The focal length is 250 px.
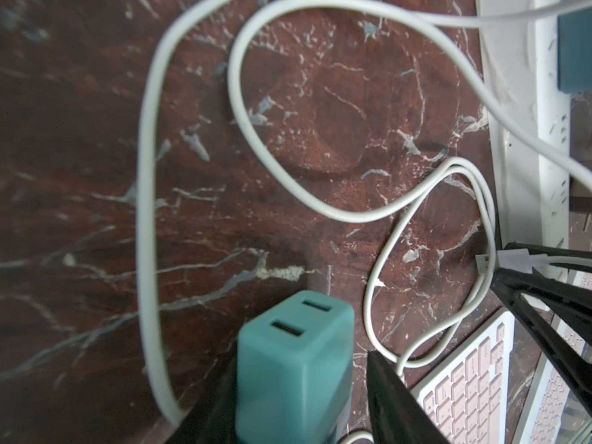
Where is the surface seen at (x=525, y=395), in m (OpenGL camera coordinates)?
(0.256, -0.182, -0.268)

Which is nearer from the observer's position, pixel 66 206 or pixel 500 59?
pixel 66 206

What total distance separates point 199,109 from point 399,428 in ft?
0.331

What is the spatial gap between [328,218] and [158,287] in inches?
2.60

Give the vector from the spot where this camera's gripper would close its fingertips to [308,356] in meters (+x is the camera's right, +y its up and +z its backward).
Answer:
(0.000, 0.014, 0.024)

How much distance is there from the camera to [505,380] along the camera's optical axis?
0.219 metres

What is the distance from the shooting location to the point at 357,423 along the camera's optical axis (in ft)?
0.453

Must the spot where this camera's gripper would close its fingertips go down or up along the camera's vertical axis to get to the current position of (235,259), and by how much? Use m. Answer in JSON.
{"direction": "up", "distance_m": 0.038}

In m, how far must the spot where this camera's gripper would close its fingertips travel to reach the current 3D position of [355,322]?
0.040

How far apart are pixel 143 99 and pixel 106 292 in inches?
2.10

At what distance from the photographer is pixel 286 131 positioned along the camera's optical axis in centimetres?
9.1

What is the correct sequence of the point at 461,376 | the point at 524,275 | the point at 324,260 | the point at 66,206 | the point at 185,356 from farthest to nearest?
the point at 461,376 → the point at 524,275 → the point at 324,260 → the point at 185,356 → the point at 66,206

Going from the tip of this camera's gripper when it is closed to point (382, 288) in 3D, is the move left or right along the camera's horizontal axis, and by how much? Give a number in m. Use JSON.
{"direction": "right", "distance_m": 0.042}

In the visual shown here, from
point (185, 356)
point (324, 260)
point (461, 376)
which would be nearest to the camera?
point (185, 356)

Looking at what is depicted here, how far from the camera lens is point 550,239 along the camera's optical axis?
0.523 ft

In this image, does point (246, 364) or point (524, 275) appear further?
point (524, 275)

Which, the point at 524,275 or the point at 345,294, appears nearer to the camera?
the point at 345,294

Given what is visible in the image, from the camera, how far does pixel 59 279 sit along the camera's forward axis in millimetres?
69

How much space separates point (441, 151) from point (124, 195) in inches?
5.68

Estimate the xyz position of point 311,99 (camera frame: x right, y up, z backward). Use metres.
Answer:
(0.006, 0.043, -0.094)

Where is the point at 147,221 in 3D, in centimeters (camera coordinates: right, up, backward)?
(-4.4, 0.0, -7.6)

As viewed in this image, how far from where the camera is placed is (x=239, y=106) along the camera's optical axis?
8.0cm

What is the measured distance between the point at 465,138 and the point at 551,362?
0.128 meters

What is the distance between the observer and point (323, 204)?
3.94 inches

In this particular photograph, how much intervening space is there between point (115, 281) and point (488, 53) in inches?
7.71

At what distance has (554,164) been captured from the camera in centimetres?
14.2

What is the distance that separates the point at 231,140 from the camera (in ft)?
0.273
